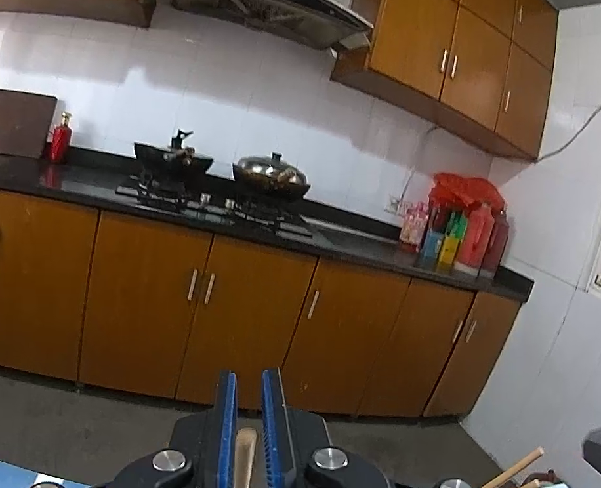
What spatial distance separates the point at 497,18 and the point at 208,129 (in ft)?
5.112

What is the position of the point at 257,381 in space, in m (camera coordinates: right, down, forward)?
(-0.159, 0.528, 1.492)

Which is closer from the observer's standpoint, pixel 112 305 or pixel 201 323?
pixel 112 305

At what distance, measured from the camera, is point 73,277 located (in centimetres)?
117.8

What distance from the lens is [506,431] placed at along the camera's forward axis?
1.686 metres

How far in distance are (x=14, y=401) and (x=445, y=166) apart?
2.332 meters

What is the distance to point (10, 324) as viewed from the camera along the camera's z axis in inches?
44.82

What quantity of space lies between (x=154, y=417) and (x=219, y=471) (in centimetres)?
149.6

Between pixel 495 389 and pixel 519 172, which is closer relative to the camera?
pixel 495 389

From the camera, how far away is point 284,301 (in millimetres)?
1434

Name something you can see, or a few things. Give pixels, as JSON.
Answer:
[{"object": "wooden chopstick", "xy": [243, 476]}]

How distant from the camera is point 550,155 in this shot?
1835 millimetres

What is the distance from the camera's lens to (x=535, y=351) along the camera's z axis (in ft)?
5.542

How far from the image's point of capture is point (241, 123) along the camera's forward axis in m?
1.780

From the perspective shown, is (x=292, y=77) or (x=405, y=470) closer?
(x=405, y=470)

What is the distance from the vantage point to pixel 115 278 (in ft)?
4.026

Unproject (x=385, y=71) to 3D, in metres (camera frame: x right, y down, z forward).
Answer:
(0.364, -0.710, 1.546)

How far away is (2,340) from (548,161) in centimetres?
262.7
